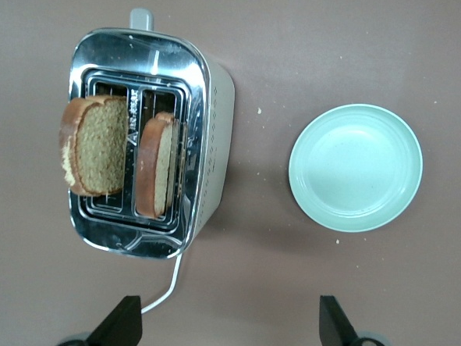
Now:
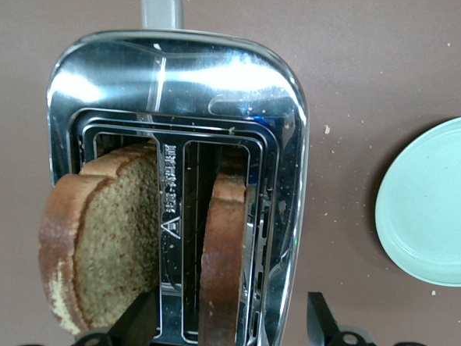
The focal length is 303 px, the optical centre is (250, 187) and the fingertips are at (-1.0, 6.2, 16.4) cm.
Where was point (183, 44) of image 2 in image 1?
[144, 37]
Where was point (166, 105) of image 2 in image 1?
[134, 67]
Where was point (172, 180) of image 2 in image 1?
[134, 110]
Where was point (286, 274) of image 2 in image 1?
[197, 174]
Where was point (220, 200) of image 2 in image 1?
[157, 119]
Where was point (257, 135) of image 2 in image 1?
[181, 88]
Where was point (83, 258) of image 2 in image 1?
[81, 139]
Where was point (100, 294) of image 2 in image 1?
[87, 165]
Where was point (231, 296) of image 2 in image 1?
[153, 160]
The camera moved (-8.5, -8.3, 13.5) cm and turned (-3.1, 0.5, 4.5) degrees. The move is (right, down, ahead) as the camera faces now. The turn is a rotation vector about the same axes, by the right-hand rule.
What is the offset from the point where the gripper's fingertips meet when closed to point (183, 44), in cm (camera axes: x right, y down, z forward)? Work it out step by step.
Match in image 1: (144, 37)
Lens distortion: small
Without the rotation = (144, 37) rotated by (3.1, -0.5, -4.5) degrees = (125, 25)
Disparity in x = 125 - 183 = -58 px
Pixels from centre = 125 - 250 = -125 px
Depth = (focal length * move right - pixels from centre * move ahead) / disparity = (303 * (-8.5) - (-125) * 13.5) / (-58) = (-2575.5 - (-1687.5)) / (-58) = -888 / (-58) = 15.3 cm
Right of the camera = (x - centre x) * depth / focal length = (183 - 250) * 15.3 / 303 = -3.4 cm
Down from the camera = (y - centre y) * depth / focal length = (44 - 187) * 15.3 / 303 = -7.2 cm
From the fingertips = (right, down, depth) - fingertips = (-3.4, -7.2, 15.3) - (-1.0, 6.2, 16.4) = (-2.4, -13.4, -1.1) cm
Would closing now pinch that exact spot? no
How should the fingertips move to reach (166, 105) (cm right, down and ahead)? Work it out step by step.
Match in image 1: (134, 67)
Lens distortion: small
Without the rotation = (134, 67) rotated by (3.1, -0.5, -4.5) degrees = (118, 57)
Disparity in x = 118 - 166 = -48 px
Pixels from centre = 118 - 250 = -132 px
Depth = (focal length * move right - pixels from centre * move ahead) / disparity = (303 * (-8.5) - (-132) * 13.5) / (-48) = (-2575.5 - (-1782)) / (-48) = -793.5 / (-48) = 16.5 cm
Right of the camera = (x - centre x) * depth / focal length = (166 - 250) * 16.5 / 303 = -4.6 cm
Down from the camera = (y - centre y) * depth / focal length = (105 - 187) * 16.5 / 303 = -4.5 cm
From the fingertips = (right, down, depth) - fingertips = (-4.6, -4.5, 16.5) - (-1.0, 6.2, 16.4) = (-3.6, -10.7, 0.1) cm
Would closing now pinch that exact spot? no
